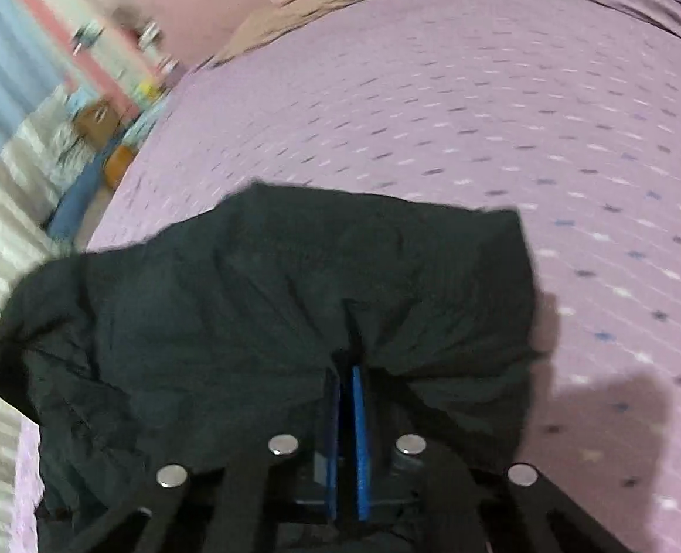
(1) How far does the camera sit from the point at <187, 62>, in feet?
Solution: 4.6
(2) camera to the point at <589, 365> longer than camera to the point at <108, 173>? True or false?
Solution: false
(3) From this vantage point, how far off is the point at <152, 115>, in feet?
Solution: 4.7
(4) Straight-line distance, the point at <591, 272> to the point at <152, 115>, in feet?
Solution: 5.9
(5) Depth of the point at <87, 228> from the viewer, in feet?
Solution: 4.6
(6) What is the distance between the camera and the point at <54, 227>, in feet?
Solution: 4.2
(7) Estimate the distance from the camera to the point at <591, 272>. In feet, please.
Solution: 0.7
(8) Between the point at <54, 227> and the point at <87, 228>, how far is it, in feet?
Solution: 0.6
